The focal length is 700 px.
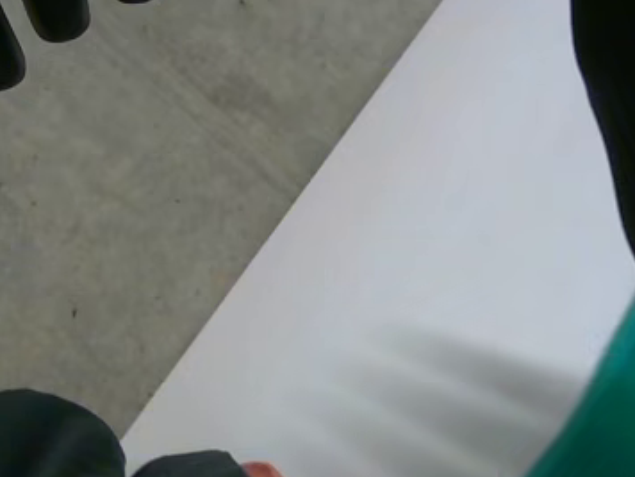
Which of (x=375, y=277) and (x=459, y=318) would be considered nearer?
(x=459, y=318)

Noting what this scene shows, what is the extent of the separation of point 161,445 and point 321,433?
0.672 feet

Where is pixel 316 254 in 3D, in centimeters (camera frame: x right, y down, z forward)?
(-0.1, 1.2, 53.6)

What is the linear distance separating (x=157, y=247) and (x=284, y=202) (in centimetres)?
12.6

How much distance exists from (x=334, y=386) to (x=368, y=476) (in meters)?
0.078

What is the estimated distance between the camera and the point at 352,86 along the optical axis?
68.2cm

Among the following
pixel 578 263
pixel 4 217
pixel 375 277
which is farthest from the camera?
pixel 4 217

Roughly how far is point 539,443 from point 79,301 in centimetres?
42.8

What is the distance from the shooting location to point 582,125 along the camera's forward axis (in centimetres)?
37.2

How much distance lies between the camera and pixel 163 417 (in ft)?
1.840

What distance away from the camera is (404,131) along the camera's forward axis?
0.561m

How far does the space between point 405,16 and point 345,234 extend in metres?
0.293

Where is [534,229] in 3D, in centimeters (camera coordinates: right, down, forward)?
(10.4, -0.4, 34.6)

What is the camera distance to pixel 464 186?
0.425 m

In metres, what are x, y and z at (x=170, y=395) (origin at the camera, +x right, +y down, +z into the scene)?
(-0.124, 0.132, 0.580)

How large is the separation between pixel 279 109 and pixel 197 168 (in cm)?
9.6

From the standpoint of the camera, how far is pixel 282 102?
2.142ft

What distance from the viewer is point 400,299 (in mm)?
398

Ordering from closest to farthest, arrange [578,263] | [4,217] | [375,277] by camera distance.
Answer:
1. [578,263]
2. [375,277]
3. [4,217]

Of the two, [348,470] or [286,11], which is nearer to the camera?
[348,470]

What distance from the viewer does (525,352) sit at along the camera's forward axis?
0.976ft

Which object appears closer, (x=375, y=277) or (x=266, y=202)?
(x=375, y=277)

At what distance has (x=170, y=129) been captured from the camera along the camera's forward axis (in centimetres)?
61.0
